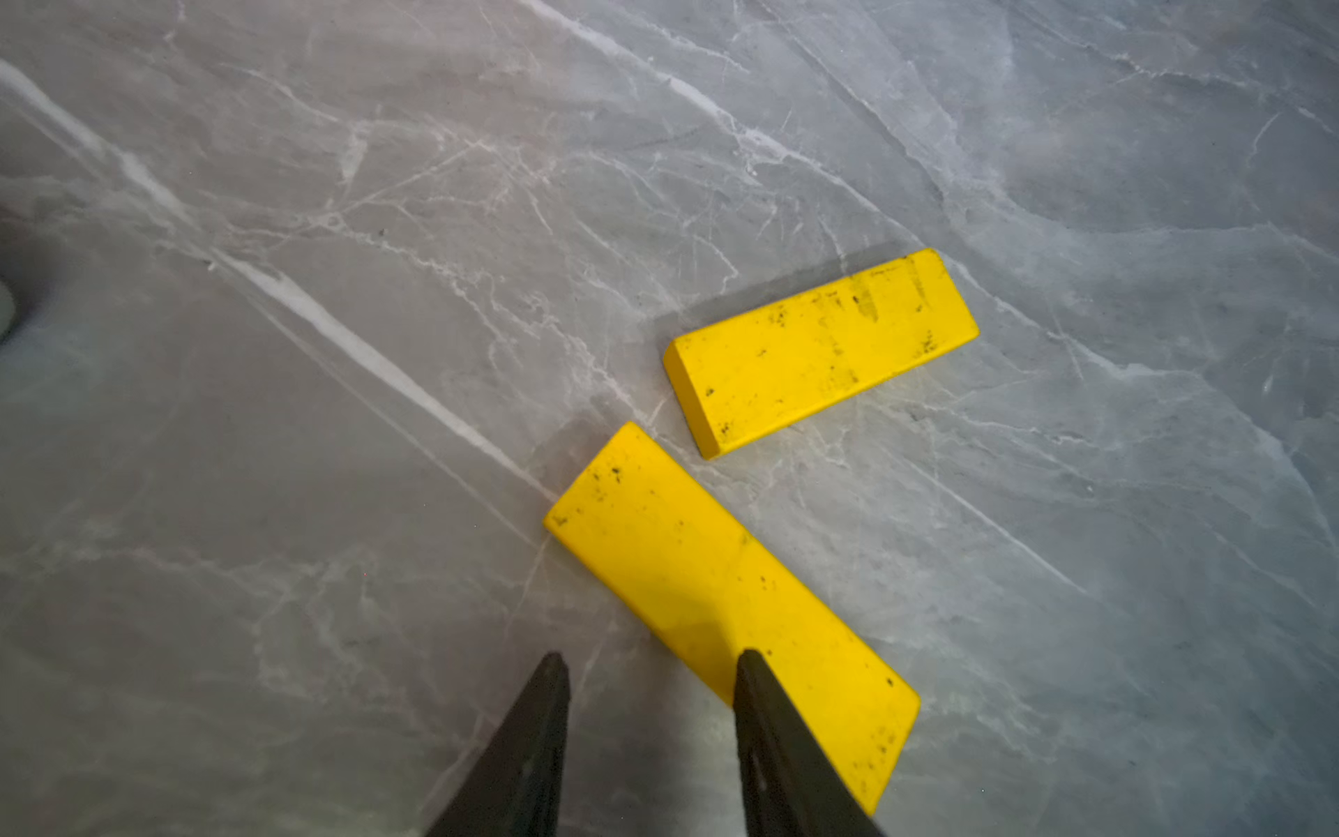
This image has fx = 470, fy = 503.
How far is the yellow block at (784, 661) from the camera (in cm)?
9.9
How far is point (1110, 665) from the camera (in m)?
0.135
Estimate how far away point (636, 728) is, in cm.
10.7
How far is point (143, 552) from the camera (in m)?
0.097
